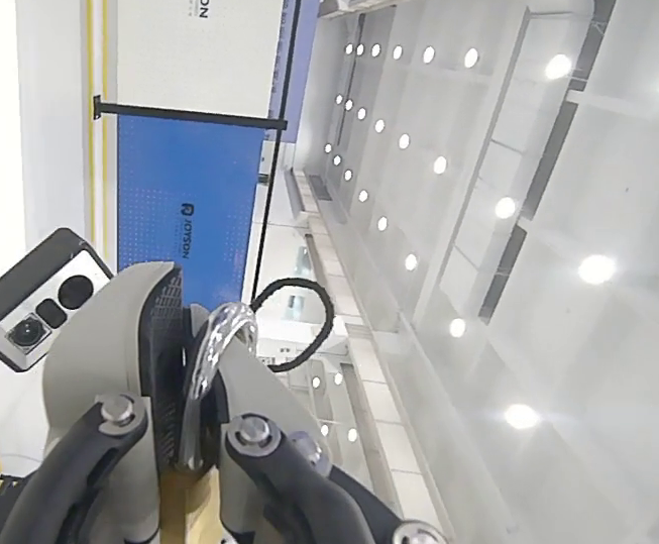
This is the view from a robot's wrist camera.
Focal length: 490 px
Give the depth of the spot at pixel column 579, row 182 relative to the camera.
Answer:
379.3 in
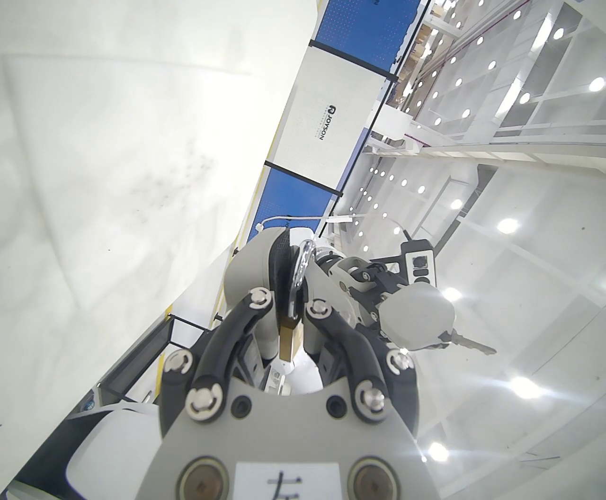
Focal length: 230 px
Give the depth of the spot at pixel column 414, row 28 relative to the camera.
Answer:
85.2 in
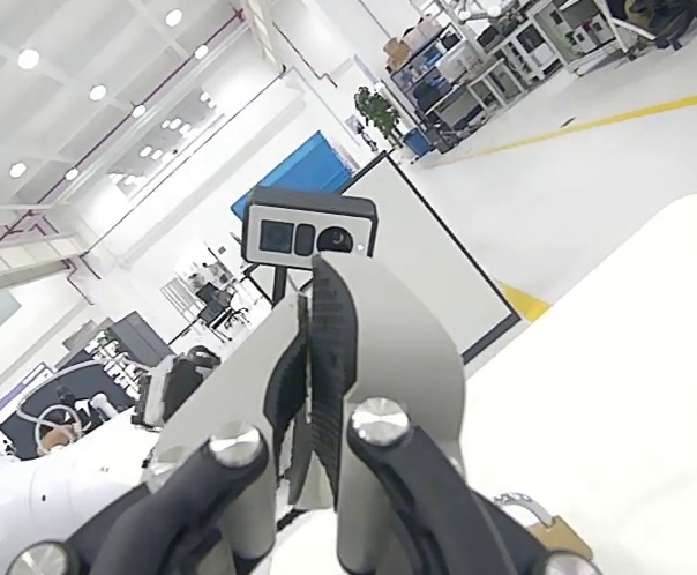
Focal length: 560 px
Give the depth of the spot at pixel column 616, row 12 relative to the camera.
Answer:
173.7 in
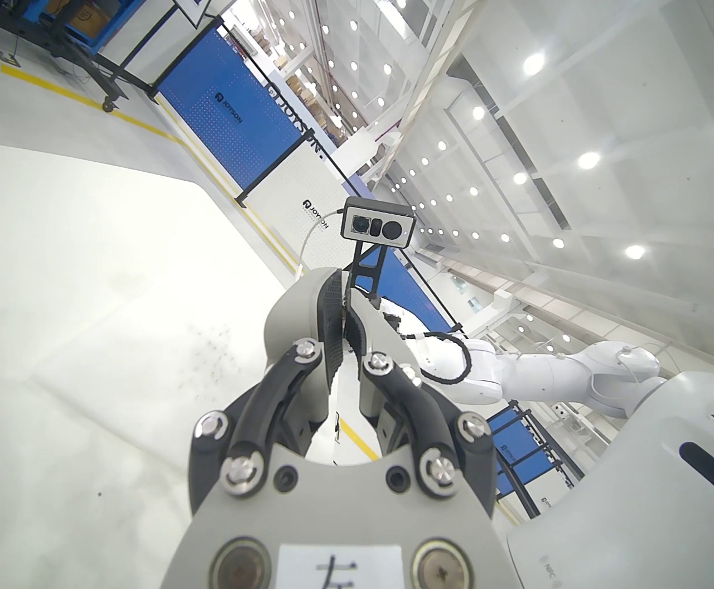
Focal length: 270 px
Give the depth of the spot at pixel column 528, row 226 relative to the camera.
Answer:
368.5 in
